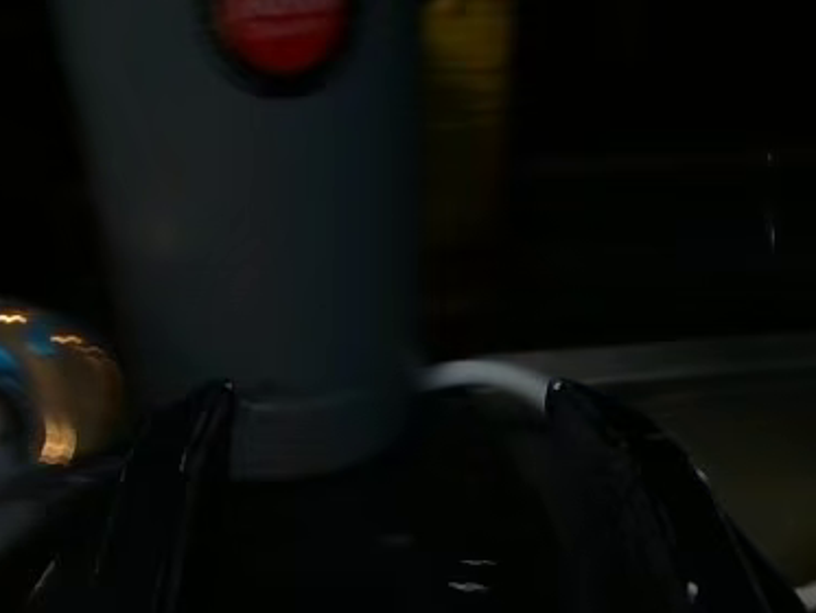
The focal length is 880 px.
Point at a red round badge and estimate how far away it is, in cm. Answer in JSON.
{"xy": [281, 5], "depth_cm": 24.3}
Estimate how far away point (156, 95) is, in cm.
25.6
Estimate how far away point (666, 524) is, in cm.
7.7
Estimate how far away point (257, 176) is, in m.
0.264
